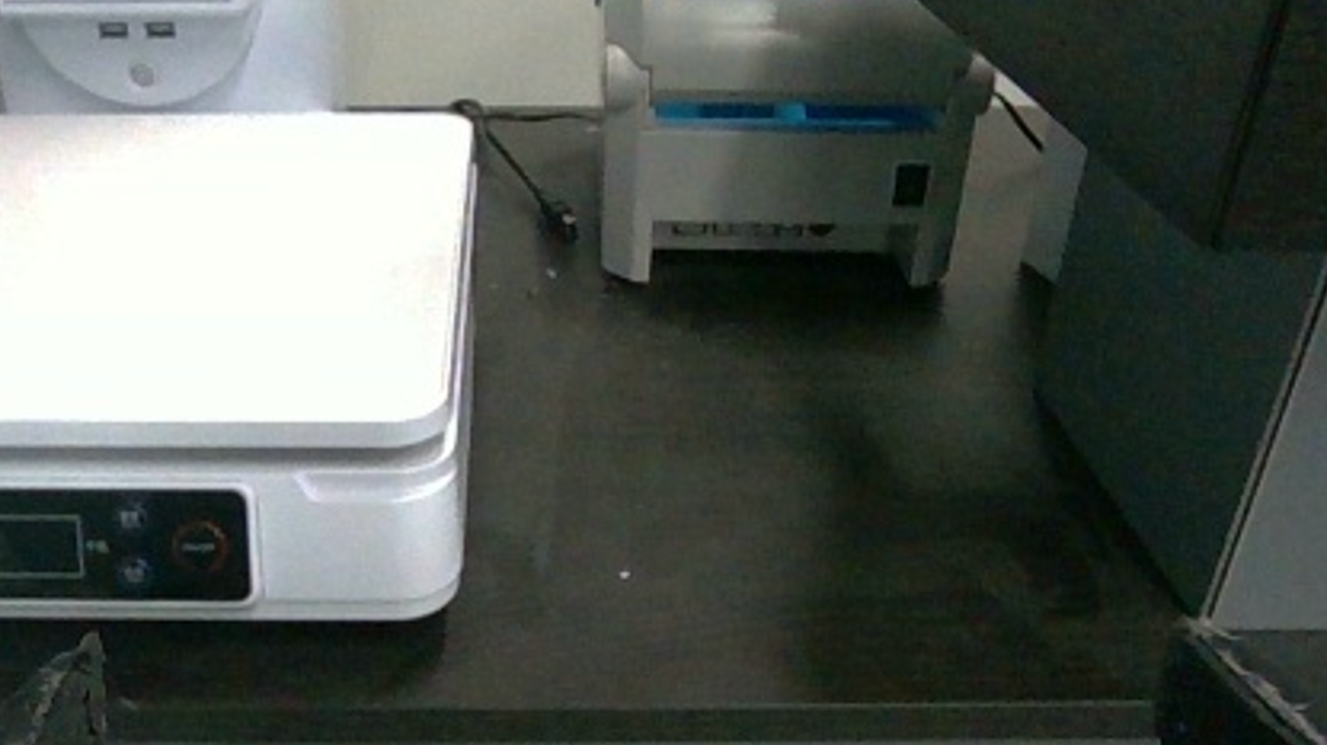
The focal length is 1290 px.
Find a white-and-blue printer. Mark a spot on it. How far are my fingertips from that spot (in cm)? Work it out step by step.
Where the fingertips would meet: at (611, 684), depth ~ 10.1 cm
White-and-blue printer: at (788, 81), depth ~ 60.5 cm
Forward = object depth - fingertip depth = 60.5 - 10.1 = 50.4 cm
Right of the fingertips ~ 12.8 cm
Down from the fingertips ~ -16.9 cm
Total distance = sqrt(forward**2 + right**2 + down**2) = sqrt(50.4**2 + 12.8**2 + (-16.9)**2) = 54.7 cm
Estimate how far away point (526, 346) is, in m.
0.613
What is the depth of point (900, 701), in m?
0.404
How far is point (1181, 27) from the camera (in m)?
0.321
